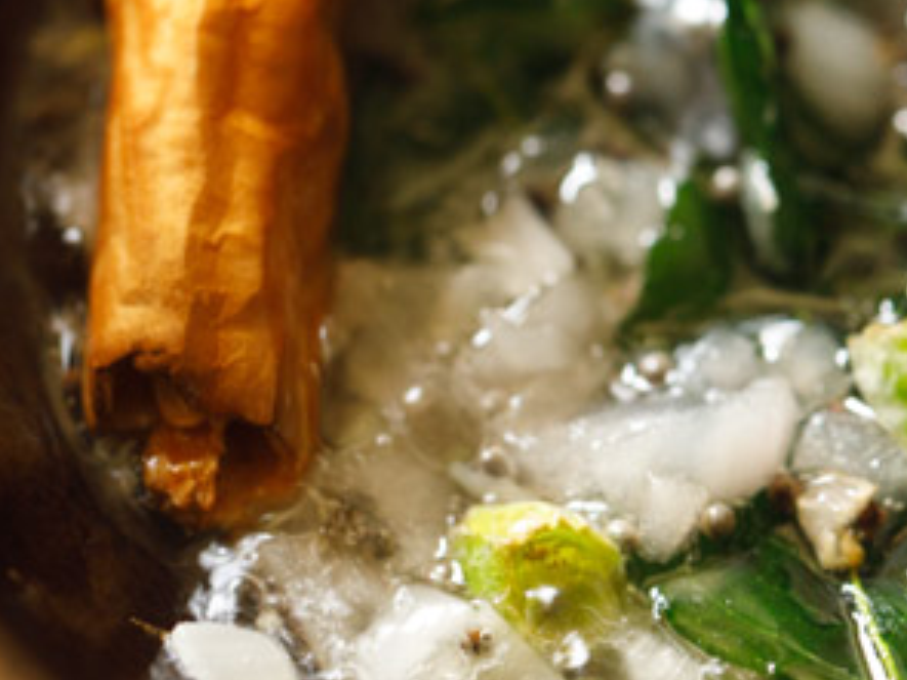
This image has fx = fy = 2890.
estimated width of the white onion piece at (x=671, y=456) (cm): 0.8
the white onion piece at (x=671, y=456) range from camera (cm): 16.2
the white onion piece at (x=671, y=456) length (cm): 1.5
